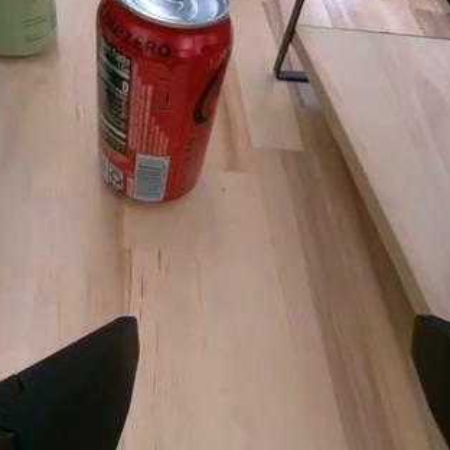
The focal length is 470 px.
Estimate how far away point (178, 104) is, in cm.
22.6
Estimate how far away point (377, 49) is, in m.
0.37
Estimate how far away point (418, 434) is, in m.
0.25
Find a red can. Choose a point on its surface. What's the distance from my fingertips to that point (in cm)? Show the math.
Where the fingertips would meet: at (284, 332), depth ≈ 10.9 cm
Red can: at (162, 26), depth ≈ 19.8 cm
Ahead = object depth - fingertip depth = 19.8 - 10.9 = 8.9 cm
Right of the fingertips ≈ -4.3 cm
Down from the fingertips ≈ -11.5 cm
Distance = sqrt(ahead^2 + right^2 + down^2) = sqrt(8.9^2 + (-4.3)^2 + (-11.5)^2) = 15.2 cm
